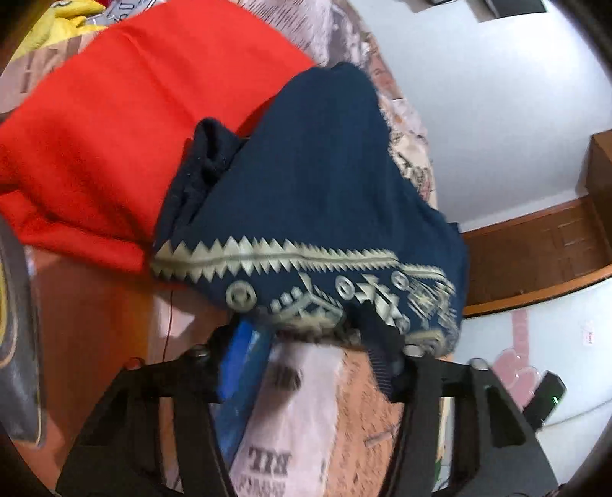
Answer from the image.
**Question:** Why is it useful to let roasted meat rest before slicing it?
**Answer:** Resting helps the meat hold on to more of its juices when it is cut.

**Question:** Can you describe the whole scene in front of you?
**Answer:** Your two black gripper fingers reach toward a navy blue fabric item trimmed with a cream patterned band, next to a bright red cloth. Some yellow fabric is in the upper left corner, and printed material lies below the navy item. A pale floor and a brown wooden-looking surface are visible on the right.

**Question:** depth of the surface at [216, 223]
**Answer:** 0.079 m from the camera.

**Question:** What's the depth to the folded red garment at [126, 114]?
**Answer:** The folded red garment at [126, 114] sits about 0.066 m away.

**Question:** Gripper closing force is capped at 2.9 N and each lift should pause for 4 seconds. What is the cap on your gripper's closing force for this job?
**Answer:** 2.9 N

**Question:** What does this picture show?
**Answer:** It shows a close view of a navy cloth item with a cream decorative border lying beside red fabric on a cluttered surface, with your black gripper fingers in the foreground.

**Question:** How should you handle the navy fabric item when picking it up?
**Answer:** Pinch a raised fold gently and lift slowly so it doesn't snag or drag the red cloth along.

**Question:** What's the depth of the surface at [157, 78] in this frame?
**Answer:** It's about 0.081 m away.

